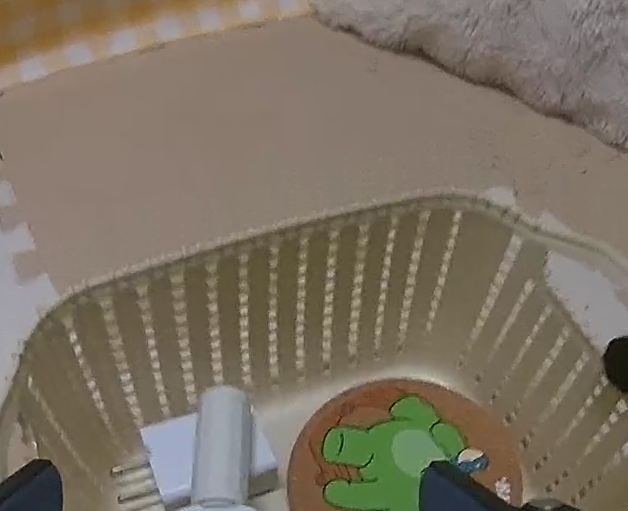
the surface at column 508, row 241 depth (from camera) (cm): 24
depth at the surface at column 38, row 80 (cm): 48
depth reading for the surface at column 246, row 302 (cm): 23
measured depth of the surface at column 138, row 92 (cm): 47
